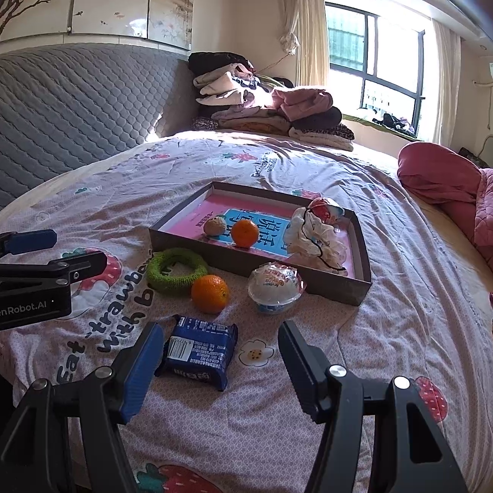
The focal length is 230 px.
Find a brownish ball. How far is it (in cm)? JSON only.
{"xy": [215, 226], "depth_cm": 33.5}
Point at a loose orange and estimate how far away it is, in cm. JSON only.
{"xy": [210, 293], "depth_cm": 22.7}
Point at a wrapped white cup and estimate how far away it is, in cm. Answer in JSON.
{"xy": [275, 288], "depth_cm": 20.5}
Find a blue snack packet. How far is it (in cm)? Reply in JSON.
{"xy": [197, 350], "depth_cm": 18.7}
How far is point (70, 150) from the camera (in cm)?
63.0
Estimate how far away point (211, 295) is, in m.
0.23
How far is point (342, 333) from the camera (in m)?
0.22
